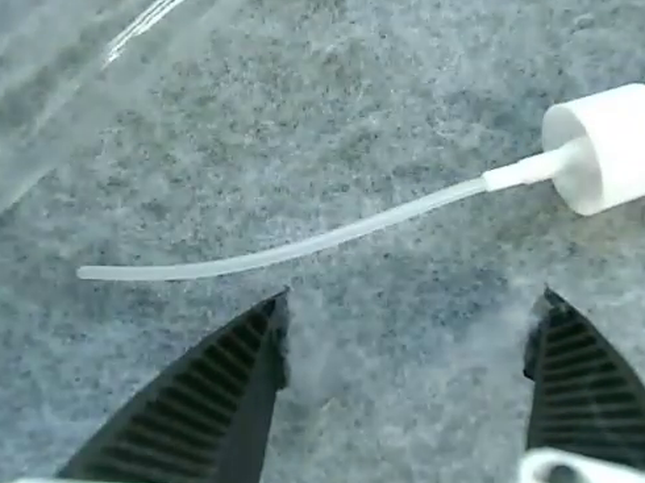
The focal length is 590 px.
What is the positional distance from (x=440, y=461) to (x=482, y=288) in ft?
0.125

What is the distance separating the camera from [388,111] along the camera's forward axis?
131 millimetres

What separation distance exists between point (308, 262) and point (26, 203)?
0.066 m

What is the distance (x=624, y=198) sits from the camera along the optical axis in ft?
0.365

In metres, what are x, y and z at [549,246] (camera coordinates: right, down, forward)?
(0.049, 0.001, 0.128)

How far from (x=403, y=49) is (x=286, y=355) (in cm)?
7.2

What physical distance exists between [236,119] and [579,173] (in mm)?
73

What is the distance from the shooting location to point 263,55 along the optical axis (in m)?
0.133

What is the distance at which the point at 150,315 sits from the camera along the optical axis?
134 mm

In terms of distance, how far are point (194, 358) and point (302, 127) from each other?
0.185 ft

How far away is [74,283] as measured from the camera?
0.445 ft

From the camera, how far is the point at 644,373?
127 millimetres

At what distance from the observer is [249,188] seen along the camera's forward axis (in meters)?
0.133

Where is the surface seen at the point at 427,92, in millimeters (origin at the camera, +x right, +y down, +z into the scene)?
(23, -33, 130)

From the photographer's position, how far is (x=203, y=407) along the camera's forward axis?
96 millimetres

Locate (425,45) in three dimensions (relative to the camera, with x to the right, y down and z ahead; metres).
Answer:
(0.023, -0.043, 0.130)

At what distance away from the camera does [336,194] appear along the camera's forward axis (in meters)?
0.131

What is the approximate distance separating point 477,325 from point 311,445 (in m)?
0.045
